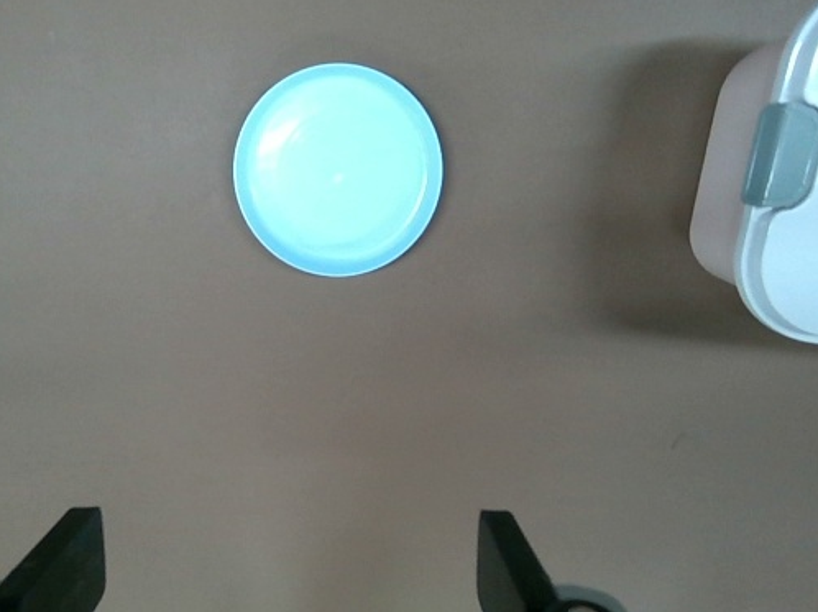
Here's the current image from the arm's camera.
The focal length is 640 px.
> the light blue plate at [337, 155] how wide
Measure in cm.
That'd be about 18.7 centimeters.
> Tell me the distance between the camera and the light blue plate at [337, 155]. Measure in cm.
Roughly 57.5 centimeters from the viewpoint.
